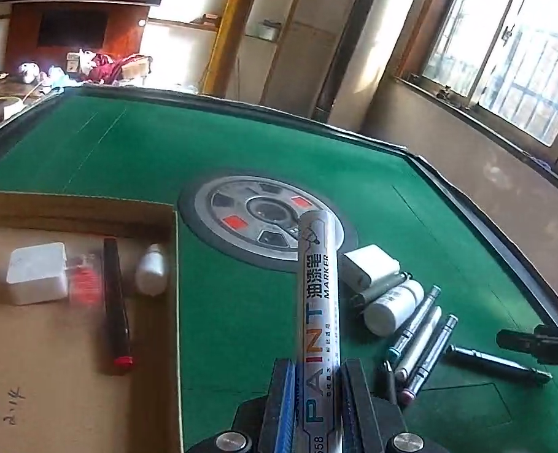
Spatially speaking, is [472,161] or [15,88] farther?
[15,88]

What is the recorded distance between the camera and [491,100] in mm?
1640

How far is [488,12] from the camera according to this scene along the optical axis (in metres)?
1.594

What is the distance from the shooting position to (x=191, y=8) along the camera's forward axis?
2.140 meters

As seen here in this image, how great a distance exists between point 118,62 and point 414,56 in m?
1.860

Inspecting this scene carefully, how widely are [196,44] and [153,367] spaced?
97.43 inches

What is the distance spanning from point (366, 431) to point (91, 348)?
0.232 meters

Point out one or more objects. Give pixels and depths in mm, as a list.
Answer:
- round grey control panel (269, 221): 465 mm
- white adapter (35, 272): 251 mm
- cardboard tray (14, 399): 184 mm
- white paint marker (318, 338): 113 mm
- small white bottle (152, 267): 289 mm
- black pen (115, 313): 258 mm

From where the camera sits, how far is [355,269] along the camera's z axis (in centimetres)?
39.0

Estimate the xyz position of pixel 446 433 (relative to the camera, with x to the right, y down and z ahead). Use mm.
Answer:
(137, 169, 256)

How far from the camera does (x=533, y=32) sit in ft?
4.368

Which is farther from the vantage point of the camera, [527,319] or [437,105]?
[437,105]

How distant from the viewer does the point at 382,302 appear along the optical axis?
0.333 m

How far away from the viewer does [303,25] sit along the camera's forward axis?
2.205 meters

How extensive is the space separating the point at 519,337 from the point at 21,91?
2538 mm

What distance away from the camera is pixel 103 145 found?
1.733 ft

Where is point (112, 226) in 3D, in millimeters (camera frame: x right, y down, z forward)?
(-163, -3, 346)

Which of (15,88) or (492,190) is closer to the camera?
(492,190)
